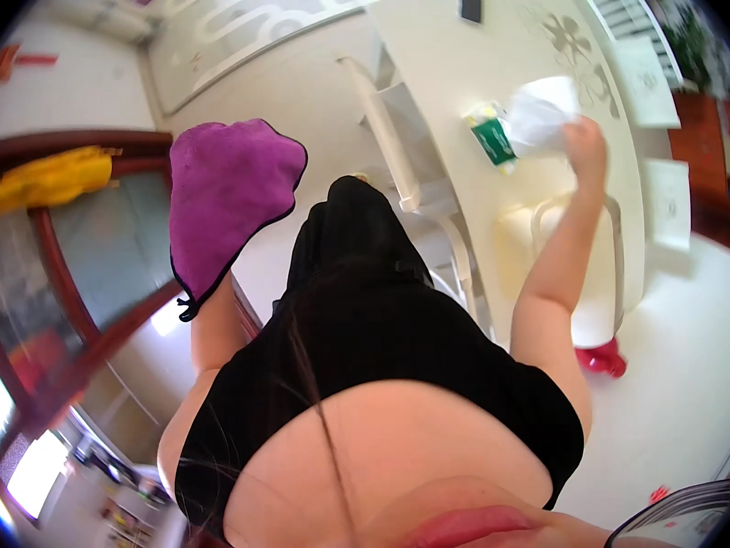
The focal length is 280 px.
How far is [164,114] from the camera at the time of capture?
1.166 metres

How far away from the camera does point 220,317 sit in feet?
1.049

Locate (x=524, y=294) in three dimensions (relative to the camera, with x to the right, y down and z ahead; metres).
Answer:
(0.252, 0.031, 0.390)

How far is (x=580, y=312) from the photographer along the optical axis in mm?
517

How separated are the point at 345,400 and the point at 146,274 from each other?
1.299 m

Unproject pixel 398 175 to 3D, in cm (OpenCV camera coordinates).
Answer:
(6.3, -18.3, 49.5)

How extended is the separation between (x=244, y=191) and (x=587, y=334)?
760mm

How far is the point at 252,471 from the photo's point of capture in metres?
0.139

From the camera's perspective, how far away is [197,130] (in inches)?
10.10

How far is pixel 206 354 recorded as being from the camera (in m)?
0.320

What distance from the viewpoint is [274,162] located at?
0.323m

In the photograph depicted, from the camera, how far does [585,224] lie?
0.300 meters

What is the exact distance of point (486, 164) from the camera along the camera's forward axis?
1.976ft

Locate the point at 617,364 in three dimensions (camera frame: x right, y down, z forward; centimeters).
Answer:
(80.0, 27.8, 57.2)
